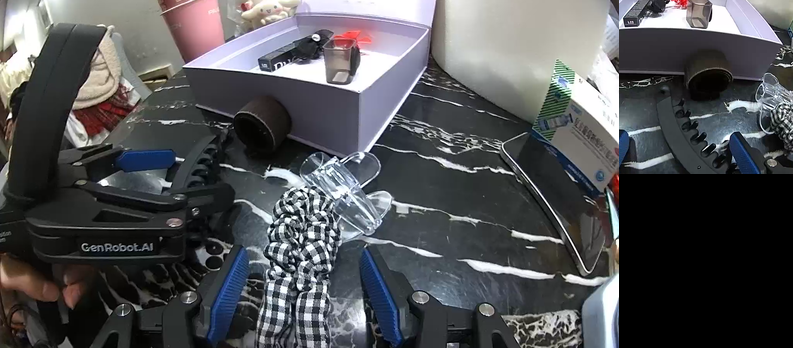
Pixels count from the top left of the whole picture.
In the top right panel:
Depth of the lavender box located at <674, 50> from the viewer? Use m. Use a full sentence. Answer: The distance from the camera to the lavender box located at <674, 50> is 0.133 meters.
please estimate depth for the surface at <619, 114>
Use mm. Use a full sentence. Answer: The surface at <619, 114> lies at roughly 118 millimeters from the camera.
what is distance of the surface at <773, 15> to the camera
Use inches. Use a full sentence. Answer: The surface at <773, 15> has a depth from the camera of 11.4 inches.
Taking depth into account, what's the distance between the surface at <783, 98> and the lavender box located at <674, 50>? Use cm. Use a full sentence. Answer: The real-world distance between the surface at <783, 98> and the lavender box located at <674, 50> is approximately 12.2 centimeters.
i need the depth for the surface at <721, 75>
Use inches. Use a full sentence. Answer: The z-distance from the camera to the surface at <721, 75> is 5.1 inches.
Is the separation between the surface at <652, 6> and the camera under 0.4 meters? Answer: Yes.
